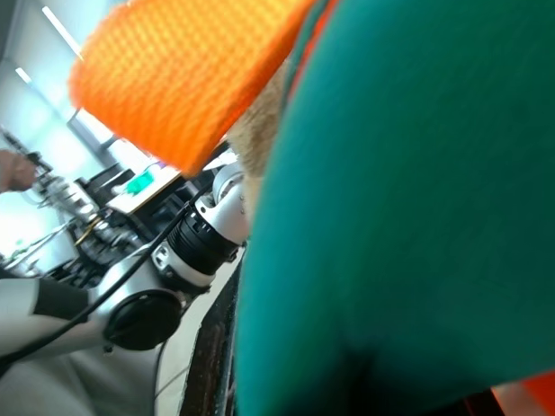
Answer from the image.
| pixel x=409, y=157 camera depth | 0.050 metres |
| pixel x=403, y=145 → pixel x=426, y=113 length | 0.005 metres |
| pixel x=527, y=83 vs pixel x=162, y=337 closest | Pixel x=527, y=83 |
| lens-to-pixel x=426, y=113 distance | 0.048 metres |
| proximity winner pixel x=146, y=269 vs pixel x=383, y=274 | Pixel x=383, y=274 |
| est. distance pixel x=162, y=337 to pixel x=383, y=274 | 0.311 metres |
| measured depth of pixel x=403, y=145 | 0.050 metres |
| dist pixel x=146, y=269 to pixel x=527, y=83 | 0.312 metres |
